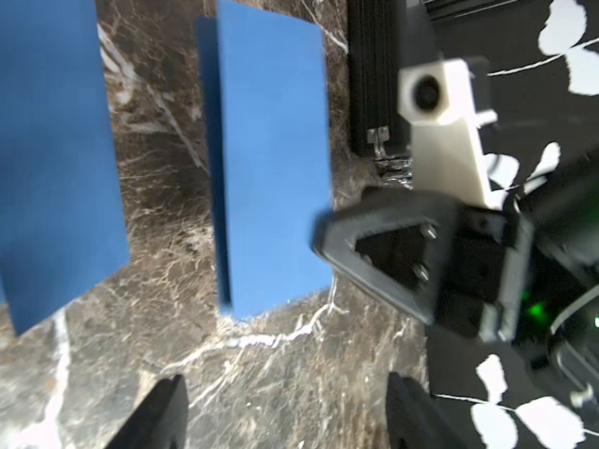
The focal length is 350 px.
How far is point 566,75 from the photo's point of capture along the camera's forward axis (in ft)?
1.965

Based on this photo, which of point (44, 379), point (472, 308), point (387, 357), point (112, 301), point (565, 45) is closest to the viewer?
point (44, 379)

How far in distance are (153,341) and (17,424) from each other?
53mm

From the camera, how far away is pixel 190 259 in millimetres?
179

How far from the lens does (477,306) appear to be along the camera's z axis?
0.170 metres

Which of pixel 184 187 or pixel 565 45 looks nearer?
pixel 184 187

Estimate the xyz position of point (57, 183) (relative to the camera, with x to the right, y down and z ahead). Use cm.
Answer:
(-8.0, -1.3, 11.3)

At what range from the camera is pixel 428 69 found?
0.190 metres

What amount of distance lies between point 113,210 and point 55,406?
6.7cm

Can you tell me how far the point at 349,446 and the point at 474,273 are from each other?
0.843 ft

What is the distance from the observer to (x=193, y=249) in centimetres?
18.1

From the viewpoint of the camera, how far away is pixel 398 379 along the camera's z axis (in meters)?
0.096

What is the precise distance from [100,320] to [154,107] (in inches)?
3.49

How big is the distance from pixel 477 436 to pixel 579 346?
66.8 centimetres

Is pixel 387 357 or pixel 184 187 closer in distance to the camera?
pixel 184 187

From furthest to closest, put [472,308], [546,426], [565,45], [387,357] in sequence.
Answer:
[546,426] → [565,45] → [387,357] → [472,308]

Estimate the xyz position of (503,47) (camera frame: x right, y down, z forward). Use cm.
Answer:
(37.2, -30.6, 63.5)

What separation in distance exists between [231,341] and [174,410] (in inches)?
5.14

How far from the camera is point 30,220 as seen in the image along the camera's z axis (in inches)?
4.06

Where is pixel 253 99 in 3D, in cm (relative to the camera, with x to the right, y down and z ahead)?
(-1.8, -4.5, 13.0)

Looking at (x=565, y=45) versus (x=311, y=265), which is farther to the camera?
(x=565, y=45)

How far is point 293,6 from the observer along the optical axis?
27.3 cm

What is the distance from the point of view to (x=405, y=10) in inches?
13.96
